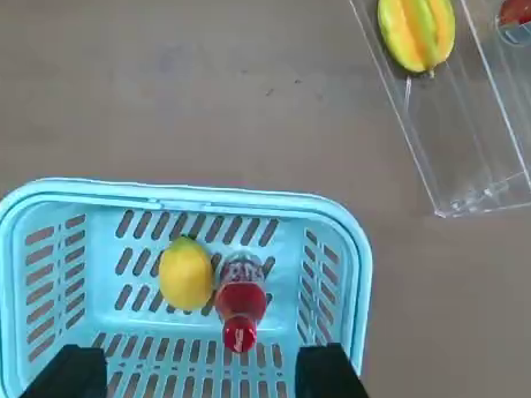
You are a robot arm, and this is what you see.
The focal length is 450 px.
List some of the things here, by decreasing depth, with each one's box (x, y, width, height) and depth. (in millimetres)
- yellow lemon: [159, 236, 54, 74]; 496 mm
- red bottle: [215, 251, 52, 102]; 403 mm

